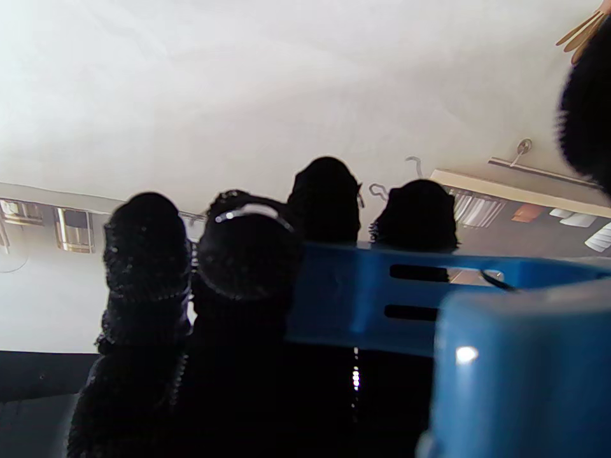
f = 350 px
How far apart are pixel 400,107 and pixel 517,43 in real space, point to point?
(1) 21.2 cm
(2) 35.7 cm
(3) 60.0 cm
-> 1
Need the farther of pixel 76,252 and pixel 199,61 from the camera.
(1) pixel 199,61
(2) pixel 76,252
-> 2
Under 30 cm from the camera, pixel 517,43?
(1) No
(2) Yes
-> 1
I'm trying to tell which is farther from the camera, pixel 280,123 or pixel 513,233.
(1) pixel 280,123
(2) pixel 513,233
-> 2
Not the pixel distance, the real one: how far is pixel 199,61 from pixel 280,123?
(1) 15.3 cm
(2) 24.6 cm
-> 1
